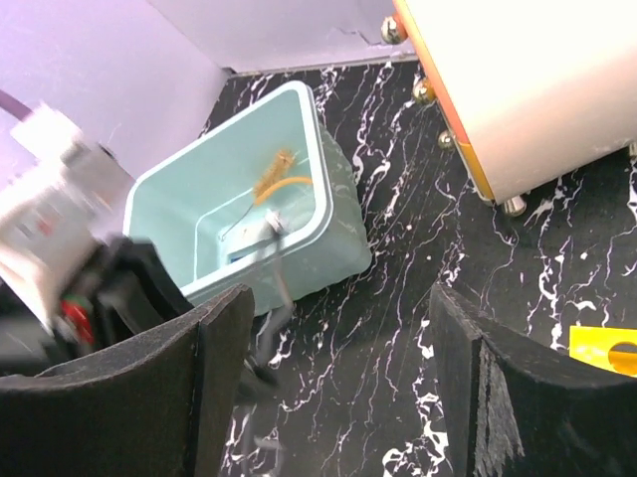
Distance from camera to the brown brush located at <277, 174>: does it exceed 1 metre? -> no
Work out which of the drum located at <575, 79> and the bin located at <233, 215> is closer to the camera. -> drum
how far between pixel <539, 216> and the drum located at <575, 79>
[m] Number only. -> 0.186
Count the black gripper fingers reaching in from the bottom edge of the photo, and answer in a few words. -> Two fingers
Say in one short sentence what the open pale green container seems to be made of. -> It seems to be made of plastic.
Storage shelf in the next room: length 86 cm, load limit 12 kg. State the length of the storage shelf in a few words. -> 86 cm
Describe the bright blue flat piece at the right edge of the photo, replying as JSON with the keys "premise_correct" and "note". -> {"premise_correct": false, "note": "The flat piece at the right edge is yellow, not blue."}
